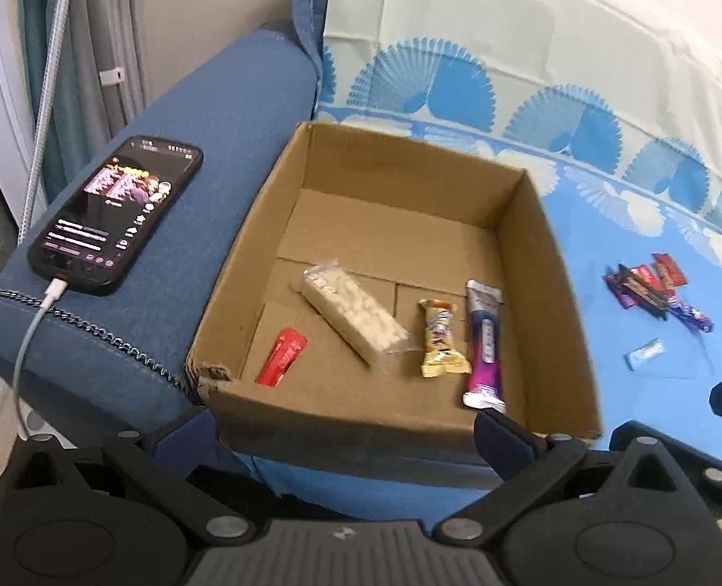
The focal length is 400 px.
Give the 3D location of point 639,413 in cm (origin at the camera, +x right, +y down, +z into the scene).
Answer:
(35.0, 14.4, 39.4)

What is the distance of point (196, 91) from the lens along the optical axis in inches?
16.08

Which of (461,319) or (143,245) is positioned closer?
(143,245)

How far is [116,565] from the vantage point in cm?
4.1

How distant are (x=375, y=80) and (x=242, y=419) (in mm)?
618

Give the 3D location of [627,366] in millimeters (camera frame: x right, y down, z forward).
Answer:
(357, 92, 439)

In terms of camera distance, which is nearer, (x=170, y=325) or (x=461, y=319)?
(x=170, y=325)

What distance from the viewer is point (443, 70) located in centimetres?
62.9

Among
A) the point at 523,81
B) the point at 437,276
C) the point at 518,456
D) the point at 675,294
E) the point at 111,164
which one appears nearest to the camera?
the point at 518,456

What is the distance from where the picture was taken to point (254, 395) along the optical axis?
22.1cm

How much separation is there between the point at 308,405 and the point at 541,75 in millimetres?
720

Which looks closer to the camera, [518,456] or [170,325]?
[518,456]

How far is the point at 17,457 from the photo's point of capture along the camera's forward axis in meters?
0.063

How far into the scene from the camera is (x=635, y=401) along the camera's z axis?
0.405m

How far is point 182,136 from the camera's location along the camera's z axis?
335 millimetres

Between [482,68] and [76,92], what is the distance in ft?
2.549

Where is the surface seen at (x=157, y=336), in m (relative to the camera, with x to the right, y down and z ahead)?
(-0.125, 0.026, 0.223)

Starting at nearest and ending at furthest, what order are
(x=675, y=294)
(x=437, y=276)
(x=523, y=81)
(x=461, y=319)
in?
1. (x=461, y=319)
2. (x=437, y=276)
3. (x=675, y=294)
4. (x=523, y=81)

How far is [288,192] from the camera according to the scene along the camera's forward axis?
0.435 meters

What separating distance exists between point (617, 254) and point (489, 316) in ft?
1.222

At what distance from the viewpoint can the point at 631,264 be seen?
58.0 cm

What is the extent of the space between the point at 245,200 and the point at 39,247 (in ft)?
0.591

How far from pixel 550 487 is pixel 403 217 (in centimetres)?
46.2
